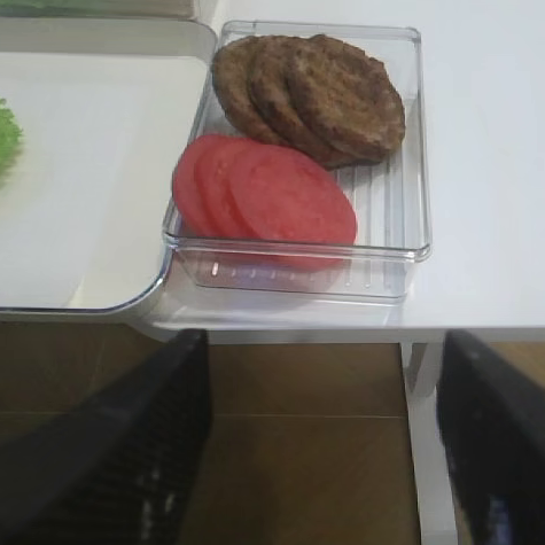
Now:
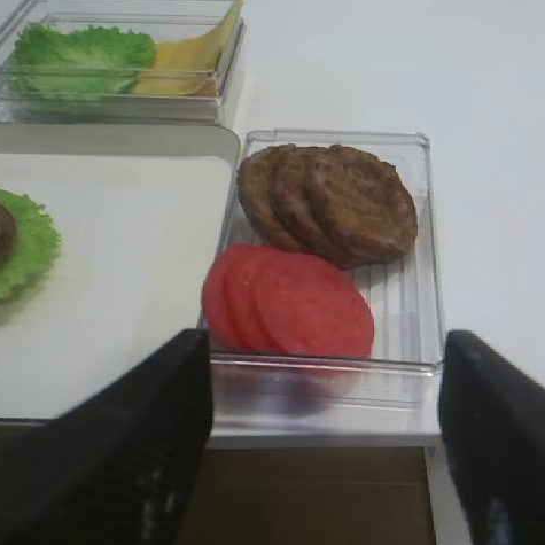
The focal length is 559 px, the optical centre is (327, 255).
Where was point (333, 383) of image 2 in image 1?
[312, 280]
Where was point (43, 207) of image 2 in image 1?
[3, 101]
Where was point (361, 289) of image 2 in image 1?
[345, 189]
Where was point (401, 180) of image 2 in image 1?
[389, 78]
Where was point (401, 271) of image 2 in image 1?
[386, 171]
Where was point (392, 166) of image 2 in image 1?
[381, 63]
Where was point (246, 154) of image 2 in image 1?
[222, 44]
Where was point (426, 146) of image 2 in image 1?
[417, 40]
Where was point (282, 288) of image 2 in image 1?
[259, 178]
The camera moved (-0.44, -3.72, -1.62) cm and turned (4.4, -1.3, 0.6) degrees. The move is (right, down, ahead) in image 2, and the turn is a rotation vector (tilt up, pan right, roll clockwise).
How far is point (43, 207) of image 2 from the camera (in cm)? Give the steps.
Match in image 1: (3, 101)
Lens distortion: small
Corrected for the turn = (3, 101) rotated by (-4.4, 1.3, -0.6) degrees = (24, 151)
Disparity in y = 151 - 207 = -56 px
Pixels from centre = 151 - 255 = -104 px
Depth = (focal length * move down - pixels from centre * move ahead) / disparity = (559 * (-3.72) - (-104) * (-1.62)) / (-56) = (-2079.48 - 168.48) / (-56) = -2247.96 / (-56) = 40.1 cm
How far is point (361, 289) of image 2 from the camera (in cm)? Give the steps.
Match in image 1: (345, 189)
Lens distortion: small
Corrected for the turn = (345, 189) rotated by (-4.4, 1.3, -0.6) degrees = (357, 232)
Disparity in y = 232 - 289 = -57 px
Pixels from centre = 232 - 255 = -23 px
Depth = (focal length * move down - pixels from centre * move ahead) / disparity = (559 * (-3.72) - (-23) * (-1.62)) / (-57) = (-2079.48 - 37.26) / (-57) = -2116.74 / (-57) = 37.1 cm
